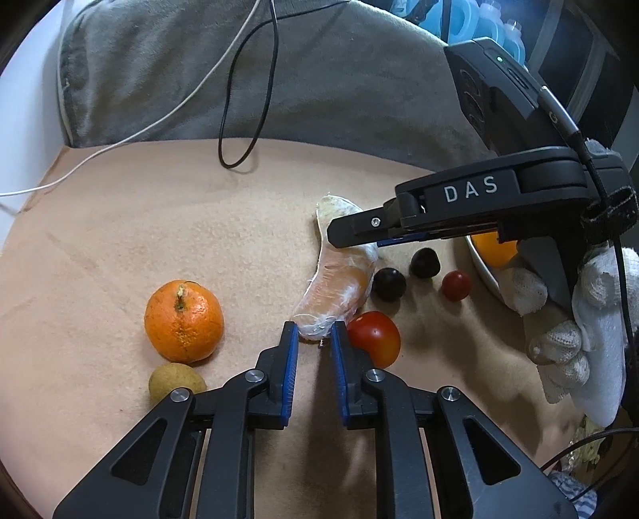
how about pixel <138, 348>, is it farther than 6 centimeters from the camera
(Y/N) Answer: Y.
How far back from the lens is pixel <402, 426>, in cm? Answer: I'd estimate 5.3 centimeters.
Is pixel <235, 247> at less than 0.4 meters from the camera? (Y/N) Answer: Y.
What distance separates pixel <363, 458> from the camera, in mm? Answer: About 96 millimeters.
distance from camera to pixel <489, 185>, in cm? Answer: 6.4 centimeters, roughly.
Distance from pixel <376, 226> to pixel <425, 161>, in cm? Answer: Best guess: 26.1 centimeters.
